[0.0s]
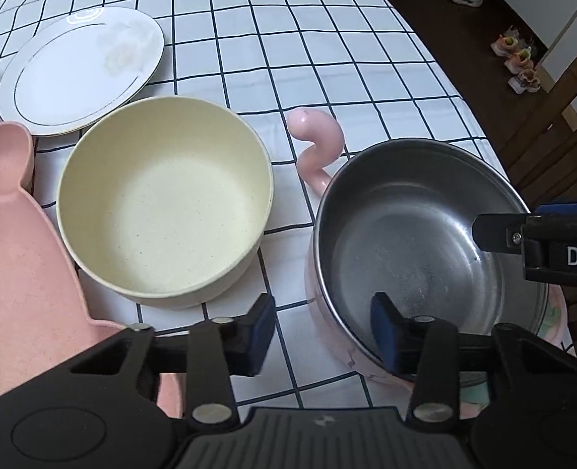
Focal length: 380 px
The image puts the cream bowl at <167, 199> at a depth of 0.235 m.
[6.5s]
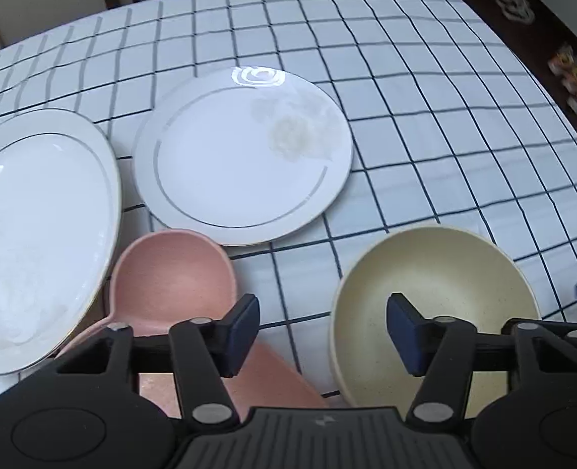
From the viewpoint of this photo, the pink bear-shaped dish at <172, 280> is 0.211 m away.
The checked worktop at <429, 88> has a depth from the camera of 0.307 m.
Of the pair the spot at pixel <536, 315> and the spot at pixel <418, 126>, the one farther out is the spot at pixel <418, 126>.
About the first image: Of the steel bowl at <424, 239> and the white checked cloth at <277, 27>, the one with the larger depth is the white checked cloth.
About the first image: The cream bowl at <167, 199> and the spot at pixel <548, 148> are 1.643 m apart.
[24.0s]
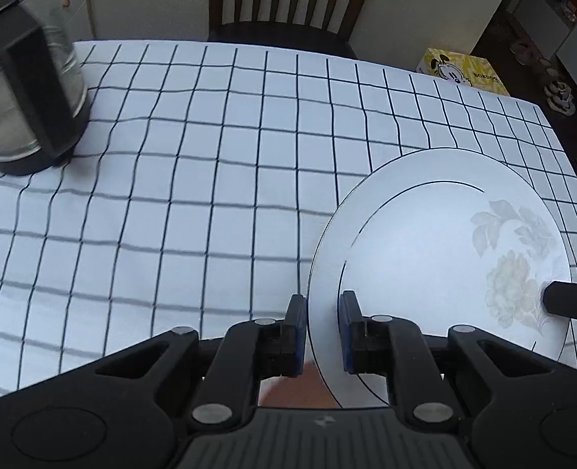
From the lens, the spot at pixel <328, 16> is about 0.982 m away.
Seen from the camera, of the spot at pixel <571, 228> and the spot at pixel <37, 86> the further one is the spot at pixel <571, 228>.
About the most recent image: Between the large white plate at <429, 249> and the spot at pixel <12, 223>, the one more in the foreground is the large white plate at <429, 249>.
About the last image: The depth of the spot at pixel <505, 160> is 0.422 m.
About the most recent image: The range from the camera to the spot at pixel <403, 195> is 0.175 m.
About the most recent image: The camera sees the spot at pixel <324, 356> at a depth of 0.155 m.
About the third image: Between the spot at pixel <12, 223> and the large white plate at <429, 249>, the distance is 0.352 m.
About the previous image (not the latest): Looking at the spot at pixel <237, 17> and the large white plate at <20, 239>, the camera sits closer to the large white plate at <20, 239>.
